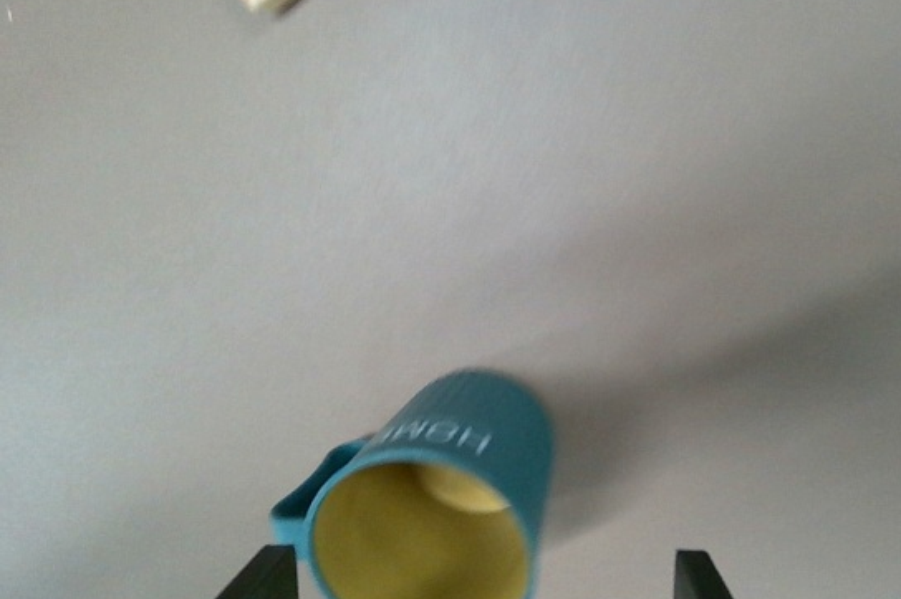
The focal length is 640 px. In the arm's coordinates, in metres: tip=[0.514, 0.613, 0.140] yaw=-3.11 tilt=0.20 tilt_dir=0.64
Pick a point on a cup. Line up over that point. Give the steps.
Cup: at (414, 525)
Spot straight below the gripper: (558, 387)
Offset right in the image ≈ -0.059 m
Offset up in the image ≈ -0.054 m
Image right, in the arm's axes = (cos(yaw), sin(yaw)) = (cos(-3.11), sin(-3.11)) = (-1.000, -0.032)
Image up, in the arm's axes = (-sin(yaw), cos(yaw)) = (0.032, -1.000)
Move = offset right × image right + offset up × image up = -0.059 × (-1.000, -0.032) + (-0.054) × (0.032, -1.000) = (0.057, 0.056) m
Goal = tip + move = (0.514, 0.613) + (0.057, 0.056) = (0.571, 0.669) m
Distance to move = √(0.057² + 0.056²) = 0.080 m
Lined up before moving (within 0.02 m)? 0.080 ≥ 0.02, so no
